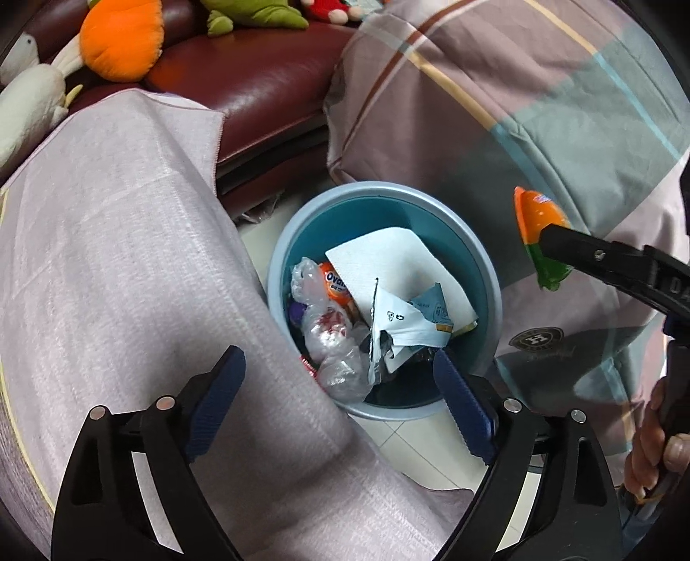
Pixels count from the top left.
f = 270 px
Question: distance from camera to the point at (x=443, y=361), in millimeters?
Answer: I'd estimate 98 mm.

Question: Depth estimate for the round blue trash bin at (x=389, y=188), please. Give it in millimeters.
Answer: Somewhere near 265 mm.

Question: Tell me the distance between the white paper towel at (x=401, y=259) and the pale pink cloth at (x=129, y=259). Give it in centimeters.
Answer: It comes to 24.2 cm.

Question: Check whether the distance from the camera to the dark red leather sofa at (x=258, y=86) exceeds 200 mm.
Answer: Yes.

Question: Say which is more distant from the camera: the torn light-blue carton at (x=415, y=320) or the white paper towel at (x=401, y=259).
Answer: The white paper towel is further.

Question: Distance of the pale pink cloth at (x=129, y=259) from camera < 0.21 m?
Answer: Yes.

